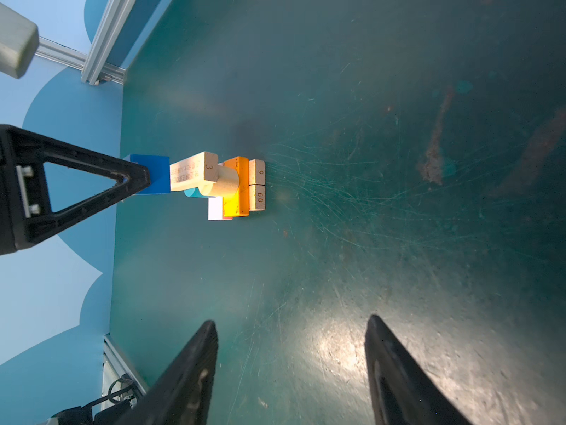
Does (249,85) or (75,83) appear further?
(75,83)

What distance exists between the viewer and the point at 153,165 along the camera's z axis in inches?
7.65

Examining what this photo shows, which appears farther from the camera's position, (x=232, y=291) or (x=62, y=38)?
(x=62, y=38)

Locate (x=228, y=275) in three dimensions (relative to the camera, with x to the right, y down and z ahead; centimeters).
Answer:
(-6.6, 7.0, 30.0)

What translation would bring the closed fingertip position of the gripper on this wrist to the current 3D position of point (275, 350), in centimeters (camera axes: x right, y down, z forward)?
(-0.8, 8.1, 14.5)

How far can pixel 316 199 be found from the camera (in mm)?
210

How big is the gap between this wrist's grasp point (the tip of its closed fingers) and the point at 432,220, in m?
0.11

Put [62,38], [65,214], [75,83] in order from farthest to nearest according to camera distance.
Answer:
[75,83]
[62,38]
[65,214]

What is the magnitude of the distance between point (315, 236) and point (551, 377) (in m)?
0.15

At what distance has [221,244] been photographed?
31.1cm

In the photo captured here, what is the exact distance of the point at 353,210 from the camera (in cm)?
18.6

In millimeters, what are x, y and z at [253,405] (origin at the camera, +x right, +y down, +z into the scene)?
(-31, 188, 265)

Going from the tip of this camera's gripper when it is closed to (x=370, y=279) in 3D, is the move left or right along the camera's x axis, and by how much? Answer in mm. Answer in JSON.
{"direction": "right", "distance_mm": 64}

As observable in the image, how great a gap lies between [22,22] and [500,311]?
1.056 ft

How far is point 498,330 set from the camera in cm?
12.9

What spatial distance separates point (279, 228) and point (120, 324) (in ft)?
1.98

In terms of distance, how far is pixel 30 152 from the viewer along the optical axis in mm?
136

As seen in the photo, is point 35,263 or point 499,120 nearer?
point 499,120

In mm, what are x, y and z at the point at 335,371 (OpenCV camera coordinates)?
(42, 116, 197)

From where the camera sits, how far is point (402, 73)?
0.16 m

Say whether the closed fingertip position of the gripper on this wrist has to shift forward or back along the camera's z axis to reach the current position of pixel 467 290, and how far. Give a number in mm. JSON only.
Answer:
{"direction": "forward", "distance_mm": 40}

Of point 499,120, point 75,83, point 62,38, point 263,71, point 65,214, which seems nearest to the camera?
point 499,120

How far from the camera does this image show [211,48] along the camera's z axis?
1.117 feet

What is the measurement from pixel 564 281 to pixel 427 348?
7.5 cm

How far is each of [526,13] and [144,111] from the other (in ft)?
2.08

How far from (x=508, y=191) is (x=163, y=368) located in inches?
20.07

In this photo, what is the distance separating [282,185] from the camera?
9.37 inches
